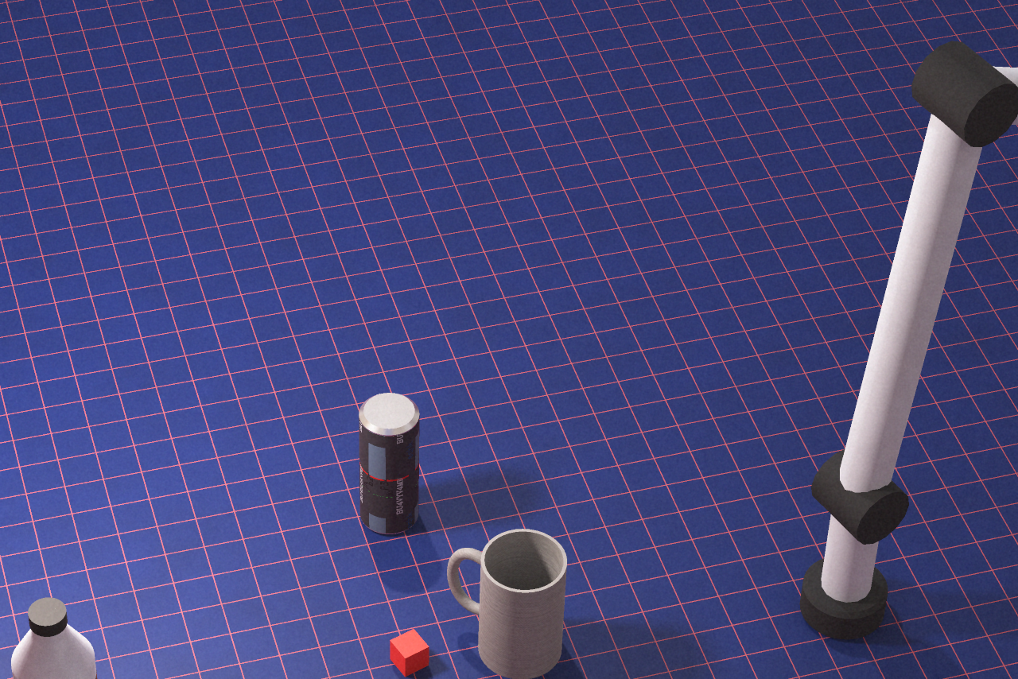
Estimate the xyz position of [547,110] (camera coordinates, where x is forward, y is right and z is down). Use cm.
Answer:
(305.6, 4.1, -24.3)

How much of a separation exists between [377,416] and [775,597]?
0.388 meters

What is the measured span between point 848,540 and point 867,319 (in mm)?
422

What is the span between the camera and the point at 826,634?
2521mm

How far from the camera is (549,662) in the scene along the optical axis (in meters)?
2.483

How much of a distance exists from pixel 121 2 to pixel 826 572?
112.7 cm

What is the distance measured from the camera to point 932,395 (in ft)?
9.035

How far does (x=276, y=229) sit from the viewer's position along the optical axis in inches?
114.32

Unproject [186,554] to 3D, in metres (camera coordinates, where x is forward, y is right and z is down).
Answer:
(2.577, -0.288, 0.192)

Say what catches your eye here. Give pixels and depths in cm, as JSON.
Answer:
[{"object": "mug", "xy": [517, 601], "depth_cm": 241.4}, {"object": "can", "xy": [389, 463], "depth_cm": 253.4}]

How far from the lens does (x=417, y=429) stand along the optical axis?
2530 mm

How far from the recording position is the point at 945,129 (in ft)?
7.175

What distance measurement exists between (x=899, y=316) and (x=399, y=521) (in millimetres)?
532

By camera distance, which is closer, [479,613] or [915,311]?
[915,311]

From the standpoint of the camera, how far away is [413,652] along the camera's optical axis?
2469 millimetres

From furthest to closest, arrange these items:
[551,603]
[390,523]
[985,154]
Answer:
[985,154] → [390,523] → [551,603]

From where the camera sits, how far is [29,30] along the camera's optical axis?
3.132m

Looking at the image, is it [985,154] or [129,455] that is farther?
[985,154]
